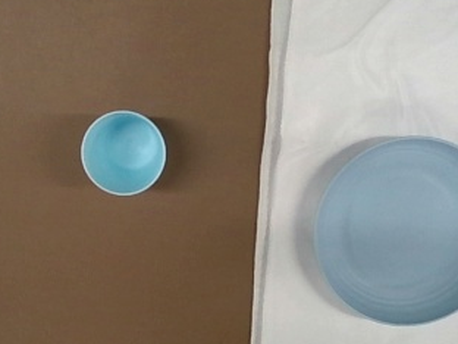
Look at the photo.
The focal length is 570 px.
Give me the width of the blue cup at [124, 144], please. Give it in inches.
3.3

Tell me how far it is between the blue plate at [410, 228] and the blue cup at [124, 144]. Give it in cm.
31.1

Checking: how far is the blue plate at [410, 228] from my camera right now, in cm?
59.4

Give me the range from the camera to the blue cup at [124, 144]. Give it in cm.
58.4

